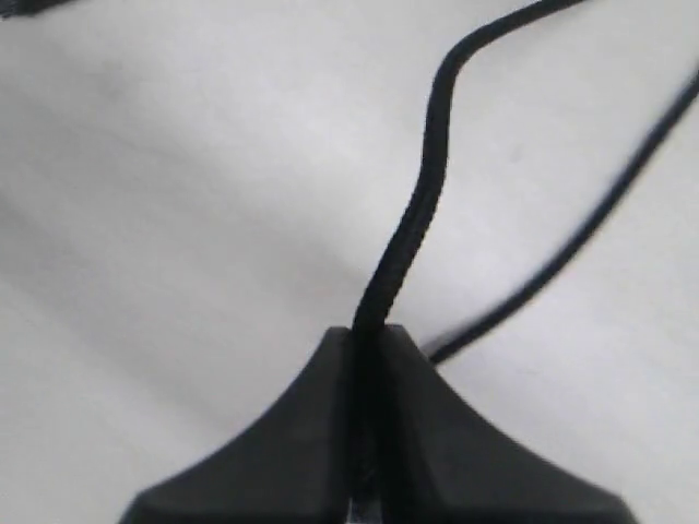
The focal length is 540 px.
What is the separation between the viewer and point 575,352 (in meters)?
0.25

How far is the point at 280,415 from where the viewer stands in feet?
0.26

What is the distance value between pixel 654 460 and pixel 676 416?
2.3cm

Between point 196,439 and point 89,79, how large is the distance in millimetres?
160

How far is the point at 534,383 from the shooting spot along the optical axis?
9.77 inches

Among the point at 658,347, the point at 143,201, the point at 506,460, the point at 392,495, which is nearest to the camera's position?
the point at 506,460

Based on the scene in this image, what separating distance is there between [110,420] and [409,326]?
0.14 metres

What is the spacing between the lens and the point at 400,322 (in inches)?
9.47

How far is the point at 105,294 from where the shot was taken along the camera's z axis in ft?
0.76

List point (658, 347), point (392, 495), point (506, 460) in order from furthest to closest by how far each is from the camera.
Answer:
point (658, 347) > point (392, 495) > point (506, 460)

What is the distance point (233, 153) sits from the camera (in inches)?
8.94

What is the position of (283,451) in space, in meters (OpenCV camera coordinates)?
(-0.008, 0.026, 0.067)

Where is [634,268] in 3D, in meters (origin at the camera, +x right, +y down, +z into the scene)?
(0.129, 0.012, 0.244)

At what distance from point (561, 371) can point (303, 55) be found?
0.595ft

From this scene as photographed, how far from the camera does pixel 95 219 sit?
0.745 feet

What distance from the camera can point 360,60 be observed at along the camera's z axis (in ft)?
0.74

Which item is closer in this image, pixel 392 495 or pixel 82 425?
pixel 392 495

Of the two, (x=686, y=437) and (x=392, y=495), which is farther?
(x=686, y=437)

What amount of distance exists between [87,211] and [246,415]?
111mm

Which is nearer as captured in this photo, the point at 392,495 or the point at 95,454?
the point at 392,495

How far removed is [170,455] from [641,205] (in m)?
0.24

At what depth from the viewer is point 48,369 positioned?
23.4cm

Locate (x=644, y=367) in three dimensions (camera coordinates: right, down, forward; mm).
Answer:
(137, 58, 250)
